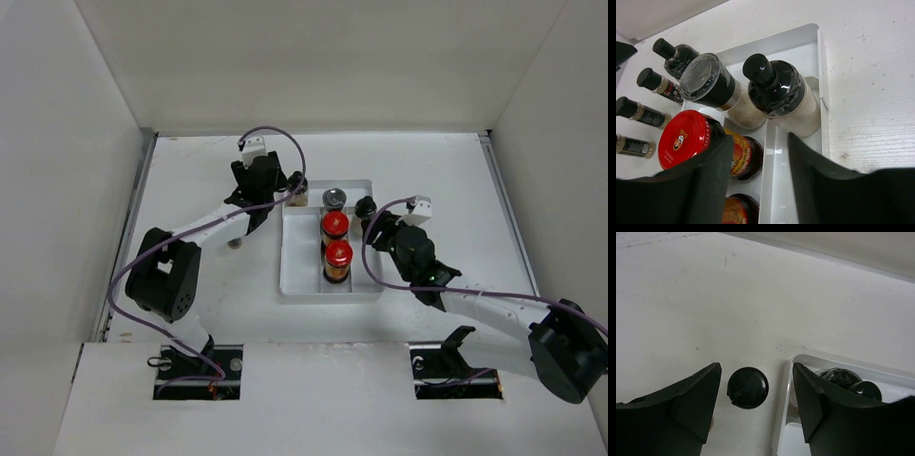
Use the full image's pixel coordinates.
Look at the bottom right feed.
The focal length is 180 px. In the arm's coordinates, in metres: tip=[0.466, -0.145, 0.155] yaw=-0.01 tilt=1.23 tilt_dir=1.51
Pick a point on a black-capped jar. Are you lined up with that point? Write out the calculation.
Black-capped jar: pixel (748, 387)
Spot straight below the gripper: (751, 374)
Error right in the picture: about -0.003 m
Error up in the picture: about -0.013 m
Picture right, in the arm's axes = (cos(yaw), sin(yaw)) = (cos(-0.01), sin(-0.01)) = (1.000, -0.010)
Picture up, in the arm's axes = (-sin(yaw), cos(yaw)) = (0.010, 1.000)
Move = error right * picture right + error up * picture up = -0.003 * (1.000, -0.010) + (-0.013) * (0.010, 1.000) = (-0.003, -0.013) m
Target = tip + move = (0.466, -0.145) + (-0.003, -0.013) = (0.463, -0.158) m
Distance to move = sqrt((-0.003)^2 + (-0.013)^2) = 0.013 m
Lined up (within 0.02 m)? 0.013 < 0.02, so yes
